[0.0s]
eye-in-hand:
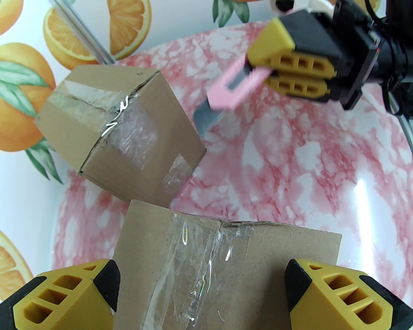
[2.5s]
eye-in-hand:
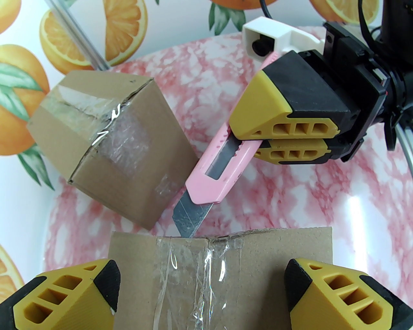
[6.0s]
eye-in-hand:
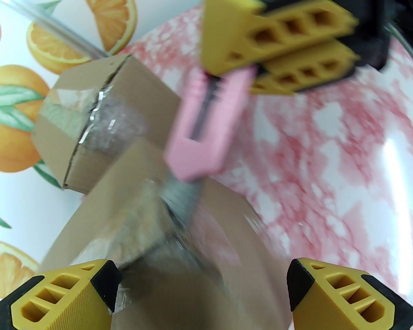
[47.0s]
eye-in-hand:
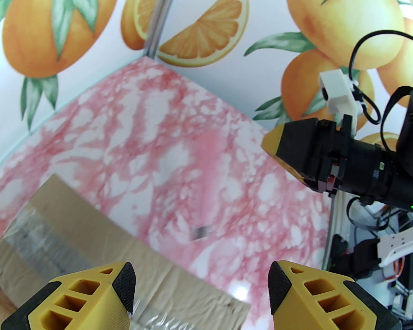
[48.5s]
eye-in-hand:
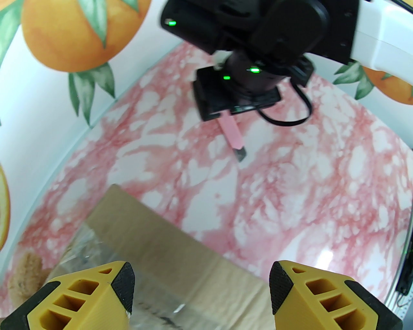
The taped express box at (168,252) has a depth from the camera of 6 in.
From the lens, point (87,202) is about 13 in away.
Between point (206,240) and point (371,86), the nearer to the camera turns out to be point (206,240).
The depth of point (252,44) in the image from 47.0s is 19 in.
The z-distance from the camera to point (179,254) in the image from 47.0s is 13 in.
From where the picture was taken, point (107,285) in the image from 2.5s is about 3 in away.
